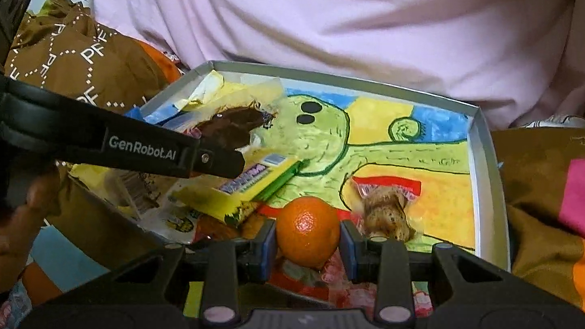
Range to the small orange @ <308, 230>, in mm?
Its depth is about 126 millimetres.
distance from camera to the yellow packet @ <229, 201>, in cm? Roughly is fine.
Roughly 19 centimetres.
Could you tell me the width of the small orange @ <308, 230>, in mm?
Approximately 30 millimetres.
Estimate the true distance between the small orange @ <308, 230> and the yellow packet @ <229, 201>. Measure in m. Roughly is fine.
0.08 metres
